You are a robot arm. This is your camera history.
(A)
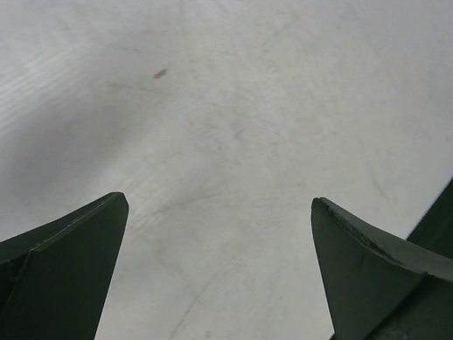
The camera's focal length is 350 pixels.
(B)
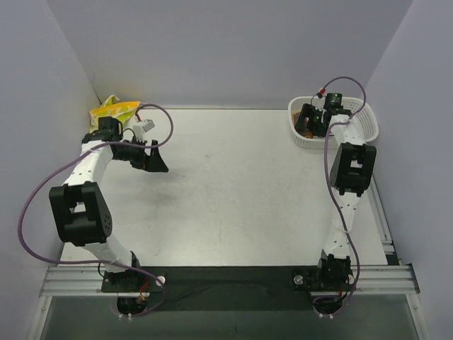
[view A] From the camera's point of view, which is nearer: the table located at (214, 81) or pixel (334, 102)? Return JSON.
{"estimate": "table located at (214, 81)"}
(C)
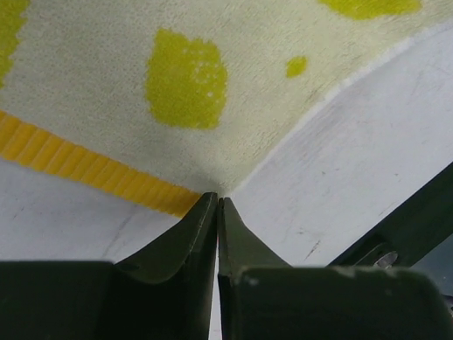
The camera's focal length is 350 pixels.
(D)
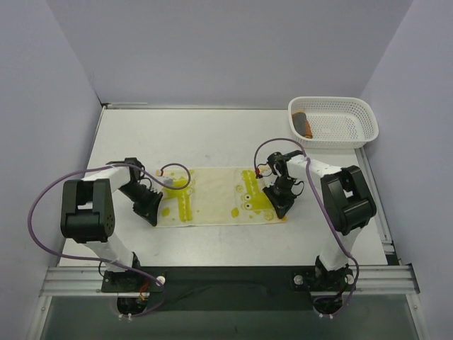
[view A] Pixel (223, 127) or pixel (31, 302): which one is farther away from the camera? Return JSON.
{"estimate": "pixel (223, 127)"}
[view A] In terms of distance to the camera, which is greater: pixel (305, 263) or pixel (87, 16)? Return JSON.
{"estimate": "pixel (305, 263)"}
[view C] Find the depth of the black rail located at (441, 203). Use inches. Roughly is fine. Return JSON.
{"estimate_in": 11}
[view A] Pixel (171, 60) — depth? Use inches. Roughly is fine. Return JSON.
{"estimate_in": 10}
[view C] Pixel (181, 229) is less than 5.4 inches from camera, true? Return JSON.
{"estimate": true}
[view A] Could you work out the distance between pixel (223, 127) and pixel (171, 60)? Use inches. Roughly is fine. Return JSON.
{"estimate_in": 3}
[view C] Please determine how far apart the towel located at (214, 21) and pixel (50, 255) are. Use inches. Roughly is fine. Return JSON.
{"estimate_in": 4}
